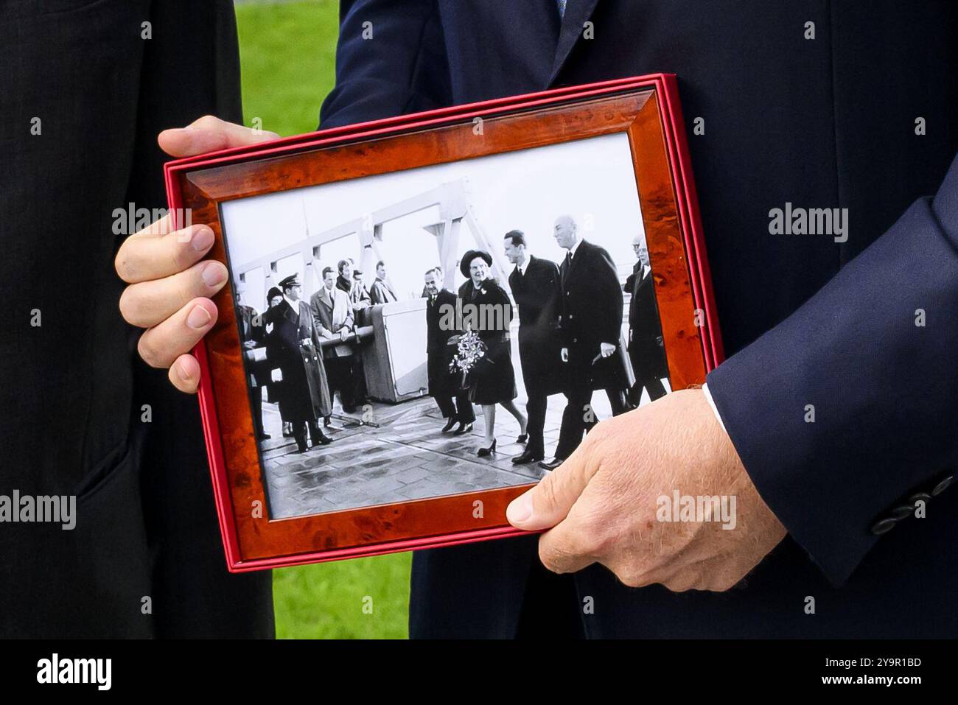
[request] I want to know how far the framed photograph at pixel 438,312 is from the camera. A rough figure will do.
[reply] 639 mm
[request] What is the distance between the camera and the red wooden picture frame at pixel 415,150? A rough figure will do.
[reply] 627 mm
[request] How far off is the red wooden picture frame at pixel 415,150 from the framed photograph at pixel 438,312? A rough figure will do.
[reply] 77 mm
